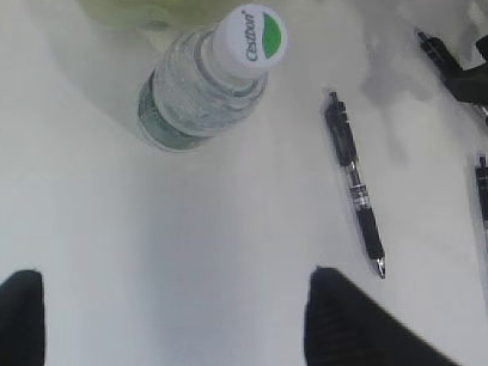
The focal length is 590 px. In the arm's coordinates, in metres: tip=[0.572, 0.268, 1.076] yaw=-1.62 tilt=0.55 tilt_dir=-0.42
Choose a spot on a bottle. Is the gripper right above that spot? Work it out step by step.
Bottle: pixel (206, 85)
Spot straight below the gripper: (80, 258)
Gap right in the picture ≈ 0.052 m
Gap up in the picture ≈ 0.092 m
Picture right, in the arm's axes = (cos(yaw), sin(yaw)) = (cos(-1.62), sin(-1.62)) = (-0.049, -0.999)
Picture up, in the arm's axes = (-sin(yaw), cos(yaw)) = (0.999, -0.049)
Move = gap right × picture right + gap up × picture up = 0.052 × (-0.049, -0.999) + 0.092 × (0.999, -0.049) = (0.089, -0.056) m
Target = tip + move = (0.572, 0.268) + (0.089, -0.056) = (0.661, 0.212) m
Length of the move = √(0.089² + (-0.056)²) = 0.105 m
Lined up (within 0.02 m)? 0.105 ≥ 0.02, so no
